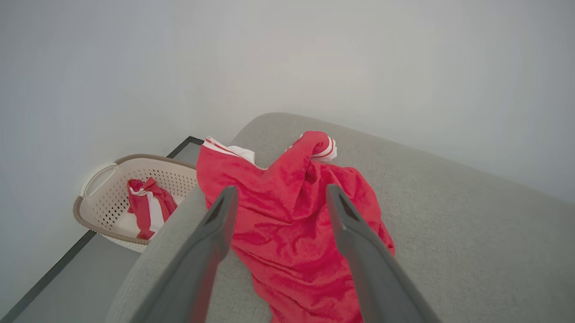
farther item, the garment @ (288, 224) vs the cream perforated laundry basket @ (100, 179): the cream perforated laundry basket
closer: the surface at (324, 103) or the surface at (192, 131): the surface at (324, 103)
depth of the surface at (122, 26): 0.49 metres
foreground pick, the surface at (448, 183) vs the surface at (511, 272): the surface at (511, 272)
